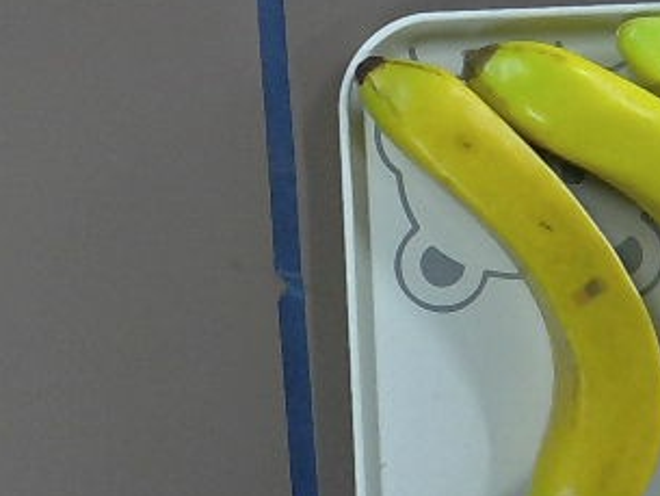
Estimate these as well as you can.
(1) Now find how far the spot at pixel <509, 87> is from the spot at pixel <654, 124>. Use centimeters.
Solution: About 5.0 centimeters, straight-line.
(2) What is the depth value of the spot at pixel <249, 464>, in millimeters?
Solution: It's roughly 385 millimeters from the lens.
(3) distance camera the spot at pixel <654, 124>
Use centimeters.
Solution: Around 36.2 centimeters.
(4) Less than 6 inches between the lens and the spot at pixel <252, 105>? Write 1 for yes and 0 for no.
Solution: 0
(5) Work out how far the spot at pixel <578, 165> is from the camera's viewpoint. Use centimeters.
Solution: About 36.8 centimeters.
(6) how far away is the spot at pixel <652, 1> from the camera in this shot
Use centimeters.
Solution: Roughly 39.2 centimeters.
